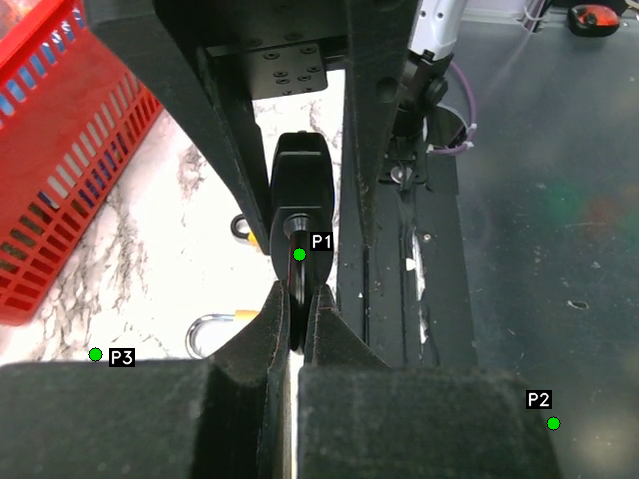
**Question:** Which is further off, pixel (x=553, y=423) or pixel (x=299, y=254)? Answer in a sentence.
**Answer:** The farther one is pixel (x=553, y=423).

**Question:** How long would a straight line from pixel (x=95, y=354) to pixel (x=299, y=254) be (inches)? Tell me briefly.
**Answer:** roughly 15.3 in

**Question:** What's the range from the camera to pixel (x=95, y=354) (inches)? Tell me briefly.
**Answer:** 16.6 in from the camera.

